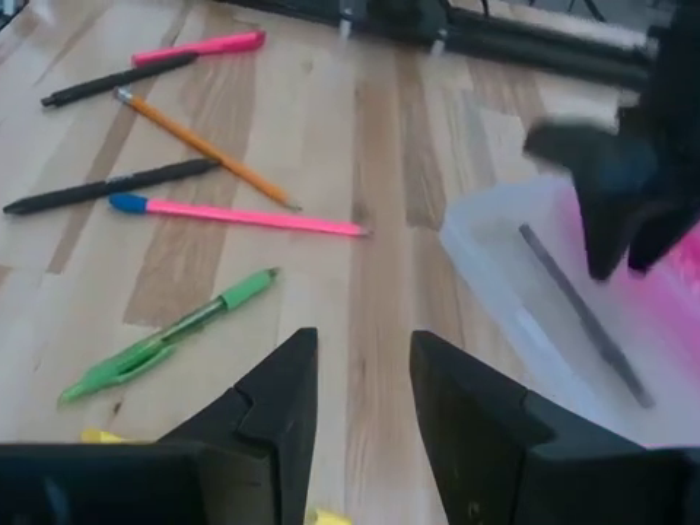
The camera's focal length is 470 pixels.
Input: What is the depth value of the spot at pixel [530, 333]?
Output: 290 millimeters.
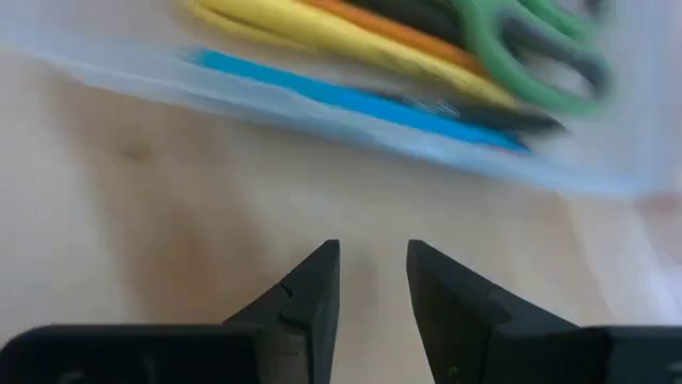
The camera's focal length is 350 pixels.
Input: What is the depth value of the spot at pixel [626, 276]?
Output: 170 millimeters.
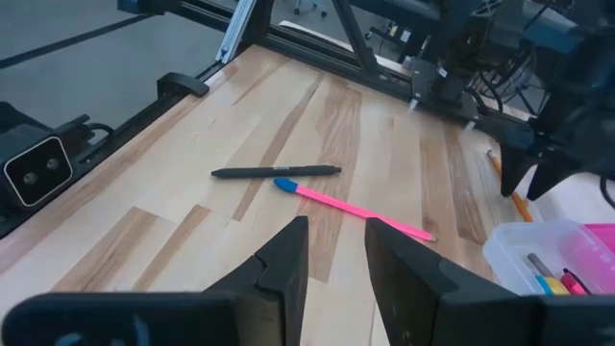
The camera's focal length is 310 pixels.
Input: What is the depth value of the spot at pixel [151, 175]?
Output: 293 millimeters.
